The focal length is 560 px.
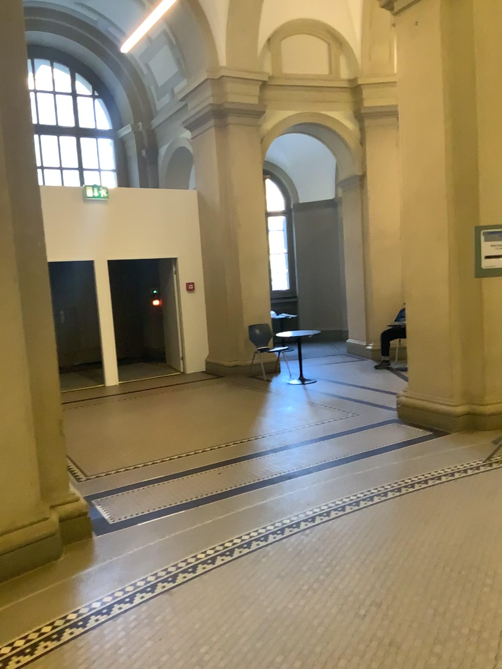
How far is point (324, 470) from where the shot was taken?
14.3 ft

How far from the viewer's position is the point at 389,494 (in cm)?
381

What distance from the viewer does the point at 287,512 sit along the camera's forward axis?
3.62 metres

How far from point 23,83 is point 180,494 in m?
2.90

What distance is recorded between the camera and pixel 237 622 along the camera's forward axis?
2488 mm

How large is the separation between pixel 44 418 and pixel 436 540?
2.37 meters

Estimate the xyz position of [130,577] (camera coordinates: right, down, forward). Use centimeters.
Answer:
(-63, 132, 293)

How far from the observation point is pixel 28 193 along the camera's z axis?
330 centimetres

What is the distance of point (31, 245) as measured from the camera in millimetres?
3291

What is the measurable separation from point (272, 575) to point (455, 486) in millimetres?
1668

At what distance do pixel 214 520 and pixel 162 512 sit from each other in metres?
0.38

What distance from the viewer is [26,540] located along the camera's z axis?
3.10 metres

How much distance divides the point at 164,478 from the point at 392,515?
70.6 inches

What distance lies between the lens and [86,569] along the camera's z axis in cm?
304

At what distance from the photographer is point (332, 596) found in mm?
2645

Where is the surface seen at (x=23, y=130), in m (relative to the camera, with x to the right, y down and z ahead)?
(-1.35, -1.17, 3.31)

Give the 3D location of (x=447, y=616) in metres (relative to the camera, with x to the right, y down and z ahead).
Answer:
(0.87, 1.27, 2.44)
